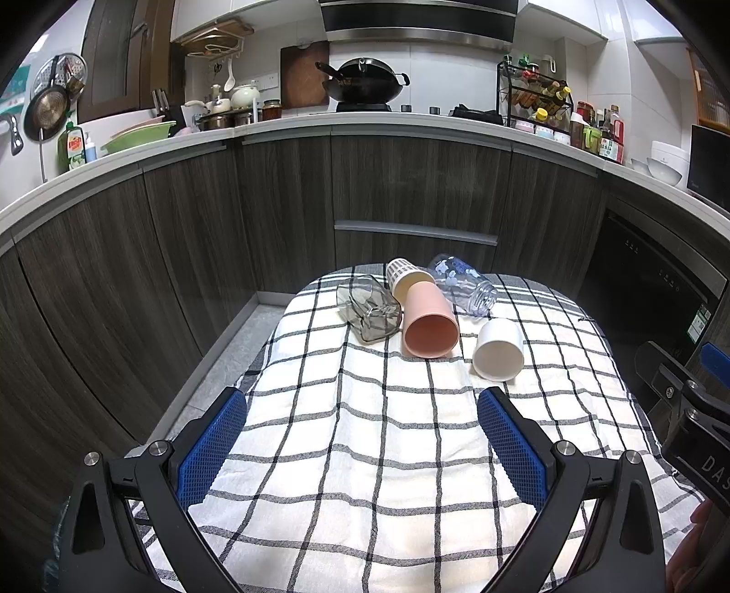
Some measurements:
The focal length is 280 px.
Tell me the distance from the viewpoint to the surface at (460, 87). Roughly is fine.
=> 99 cm.
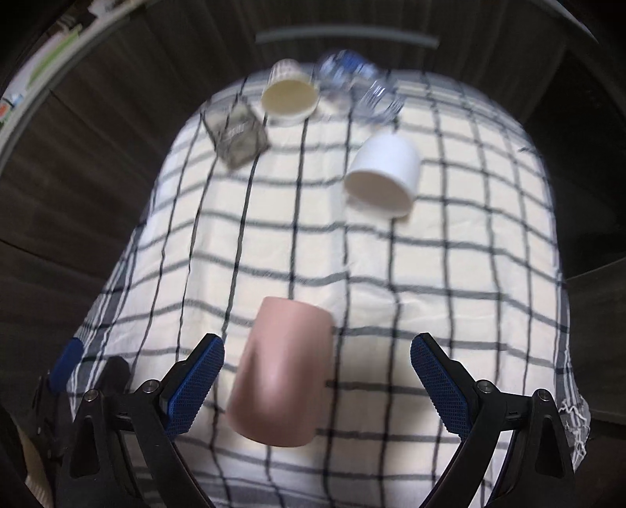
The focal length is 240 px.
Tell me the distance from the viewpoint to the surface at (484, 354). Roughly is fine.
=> 19 cm.
